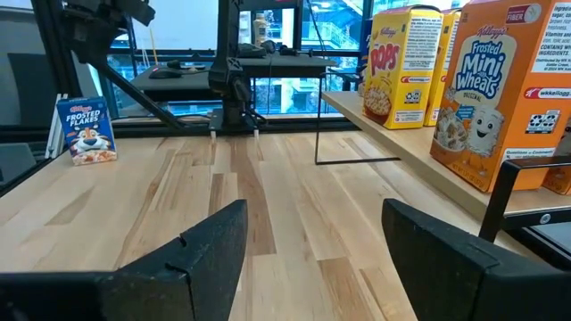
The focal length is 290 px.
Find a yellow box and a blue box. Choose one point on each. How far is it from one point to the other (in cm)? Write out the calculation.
Yellow box: at (407, 27), depth ≈ 28.2 cm
Blue box: at (84, 111), depth ≈ 52.9 cm
Gap across the image ≈ 49.7 cm
Depth gap = 52.9 − 28.2 = 24.7 cm
Straight-line distance = √(gap across the image² + depth gap²) = √(49.7² + 24.7²) = 55.5 cm
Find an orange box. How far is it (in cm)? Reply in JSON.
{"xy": [506, 102], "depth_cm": 17.8}
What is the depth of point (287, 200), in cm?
46.4
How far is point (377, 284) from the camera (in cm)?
31.0
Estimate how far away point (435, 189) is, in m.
0.509
